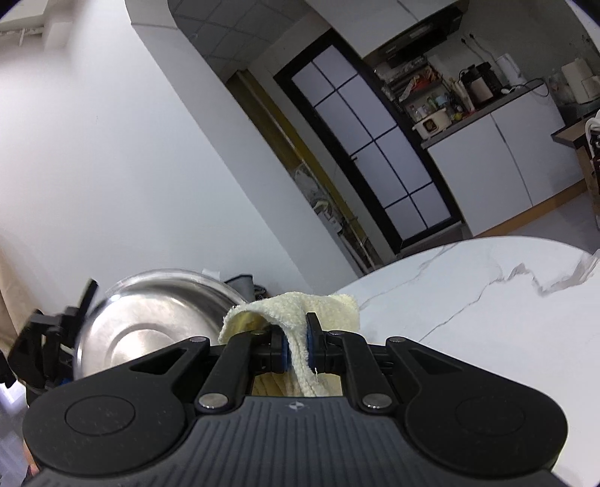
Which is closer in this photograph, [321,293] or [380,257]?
[321,293]

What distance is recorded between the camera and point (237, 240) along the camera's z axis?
75.2 cm

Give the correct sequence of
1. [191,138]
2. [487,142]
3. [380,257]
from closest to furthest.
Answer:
1. [191,138]
2. [487,142]
3. [380,257]

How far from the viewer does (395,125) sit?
6.744 feet

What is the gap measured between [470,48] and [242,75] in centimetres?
207.1

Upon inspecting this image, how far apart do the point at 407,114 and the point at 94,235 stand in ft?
7.181

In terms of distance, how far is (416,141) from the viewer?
202.7cm

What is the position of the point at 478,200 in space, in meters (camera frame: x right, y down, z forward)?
(1.180, -0.353, 1.508)

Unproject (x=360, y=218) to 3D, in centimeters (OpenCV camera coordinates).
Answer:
(58.0, -33.1, 248.6)

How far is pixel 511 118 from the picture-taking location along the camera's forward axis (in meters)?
1.156

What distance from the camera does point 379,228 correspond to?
2466 mm

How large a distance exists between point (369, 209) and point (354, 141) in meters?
0.625

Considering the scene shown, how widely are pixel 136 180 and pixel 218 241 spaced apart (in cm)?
38.1

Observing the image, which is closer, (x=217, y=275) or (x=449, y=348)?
(x=449, y=348)

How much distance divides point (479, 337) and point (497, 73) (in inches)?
86.42

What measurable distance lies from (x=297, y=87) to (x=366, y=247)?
1.619 m

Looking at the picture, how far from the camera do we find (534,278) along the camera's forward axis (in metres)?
0.189

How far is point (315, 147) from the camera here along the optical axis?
240.6 centimetres

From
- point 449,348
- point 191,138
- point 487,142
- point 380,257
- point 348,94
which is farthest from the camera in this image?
point 380,257

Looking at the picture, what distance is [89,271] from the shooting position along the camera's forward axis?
75.8 centimetres

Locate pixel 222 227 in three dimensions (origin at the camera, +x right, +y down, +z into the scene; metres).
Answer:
(-0.208, -0.076, 0.754)

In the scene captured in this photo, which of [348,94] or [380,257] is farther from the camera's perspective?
[380,257]

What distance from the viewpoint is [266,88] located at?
235.3 cm
